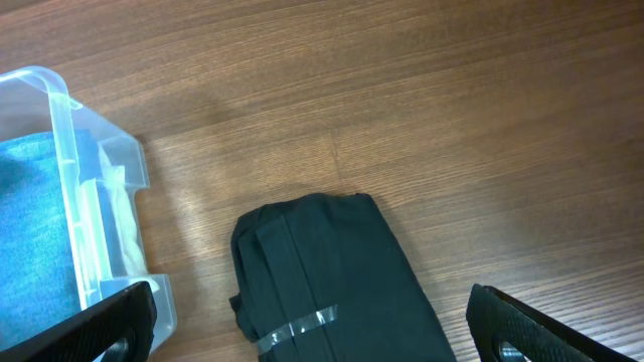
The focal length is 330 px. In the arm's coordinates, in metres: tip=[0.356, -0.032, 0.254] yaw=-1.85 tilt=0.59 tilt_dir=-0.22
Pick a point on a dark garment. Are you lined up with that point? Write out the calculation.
Dark garment: pixel (318, 256)
Going straight down, the gripper lands at: (328, 252)
Error right in the picture ≈ -0.009 m
Error up in the picture ≈ -0.005 m
Picture right, in the arm's axes = (cos(yaw), sin(yaw)) = (cos(-1.85), sin(-1.85)) = (-0.276, -0.961)
Picture up, in the arm's axes = (-sin(yaw), cos(yaw)) = (0.961, -0.276)
Move = error right · picture right + error up · picture up = -0.009 · (-0.276, -0.961) + (-0.005) · (0.961, -0.276) = (-0.002, 0.010) m
Goal = tip + move = (0.356, -0.032) + (-0.002, 0.010) = (0.354, -0.022) m
Length of the move = √((-0.002)² + 0.010²) = 0.010 m
Lined up (within 0.02 m)? 0.010 < 0.02, so yes
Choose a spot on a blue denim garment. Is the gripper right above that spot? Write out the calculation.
Blue denim garment: pixel (38, 292)
Going straight down, the gripper lands at: (328, 252)
Error right in the picture ≈ -0.240 m
Error up in the picture ≈ -0.032 m
Picture right, in the arm's axes = (cos(yaw), sin(yaw)) = (cos(-1.85), sin(-1.85)) = (-0.276, -0.961)
Picture up, in the arm's axes = (-sin(yaw), cos(yaw)) = (0.961, -0.276)
Move = error right · picture right + error up · picture up = -0.240 · (-0.276, -0.961) + (-0.032) · (0.961, -0.276) = (0.035, 0.239) m
Goal = tip + move = (0.356, -0.032) + (0.035, 0.239) = (0.391, 0.207) m
Length of the move = √(0.035² + 0.239²) = 0.242 m
Lined up (within 0.02 m)? 0.242 ≥ 0.02, so no
